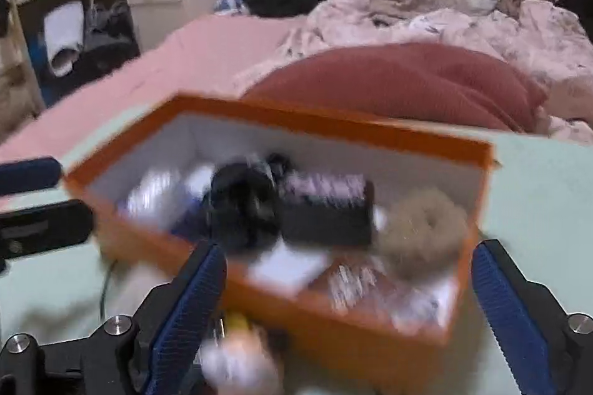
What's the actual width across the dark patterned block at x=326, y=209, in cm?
5.7
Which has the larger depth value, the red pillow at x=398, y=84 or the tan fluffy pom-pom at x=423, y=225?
red pillow
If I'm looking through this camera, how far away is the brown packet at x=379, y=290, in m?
0.188
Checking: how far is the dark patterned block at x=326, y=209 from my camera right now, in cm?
21.6
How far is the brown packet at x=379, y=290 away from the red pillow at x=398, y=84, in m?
0.236
